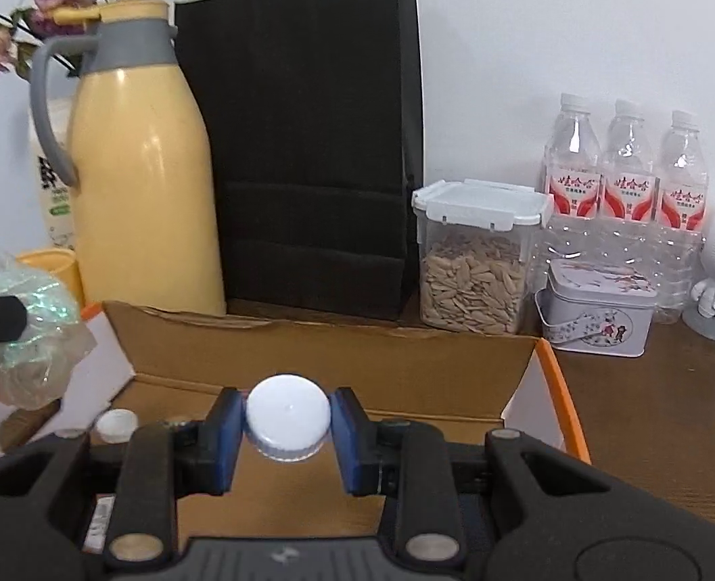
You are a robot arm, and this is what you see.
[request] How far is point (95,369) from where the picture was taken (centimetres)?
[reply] 33
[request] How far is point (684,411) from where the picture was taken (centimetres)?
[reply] 34
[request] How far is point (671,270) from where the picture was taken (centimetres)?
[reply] 46
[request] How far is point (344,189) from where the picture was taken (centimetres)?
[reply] 47
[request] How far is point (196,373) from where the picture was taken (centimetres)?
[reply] 37
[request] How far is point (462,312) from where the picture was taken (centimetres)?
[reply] 46
